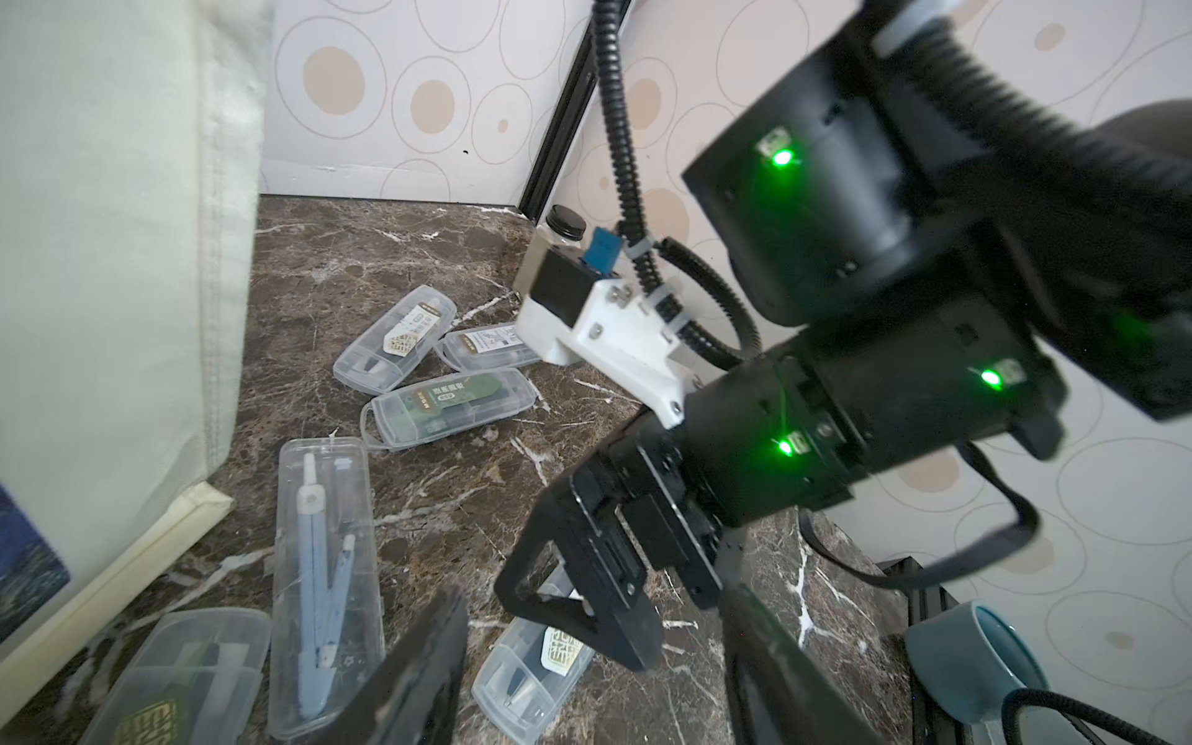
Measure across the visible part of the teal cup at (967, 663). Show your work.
Actual size ≈ 10.1 cm
Endpoints: (924, 687), (1019, 636)
Size in pixels = √((1019 - 924)² + (687 - 636)²) = 108 px
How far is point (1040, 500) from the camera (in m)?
0.44
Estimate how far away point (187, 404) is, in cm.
15.7
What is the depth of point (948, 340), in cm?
11.8
